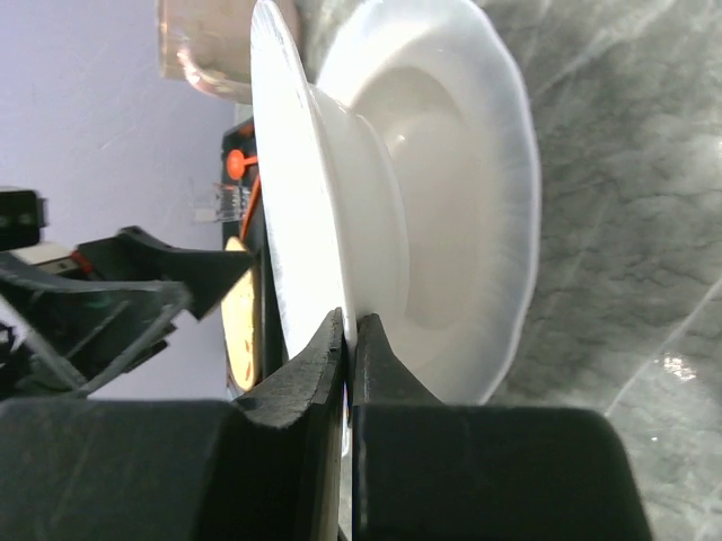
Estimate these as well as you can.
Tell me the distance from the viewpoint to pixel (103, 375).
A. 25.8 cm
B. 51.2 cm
A.
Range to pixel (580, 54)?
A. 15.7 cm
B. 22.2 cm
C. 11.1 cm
A.
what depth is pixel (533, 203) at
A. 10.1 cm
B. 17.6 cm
B.
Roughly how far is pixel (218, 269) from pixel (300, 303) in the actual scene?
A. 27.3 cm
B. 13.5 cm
B.
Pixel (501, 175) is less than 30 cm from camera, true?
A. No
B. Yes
B.
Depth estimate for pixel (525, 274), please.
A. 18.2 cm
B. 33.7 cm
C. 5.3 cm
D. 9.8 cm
A.
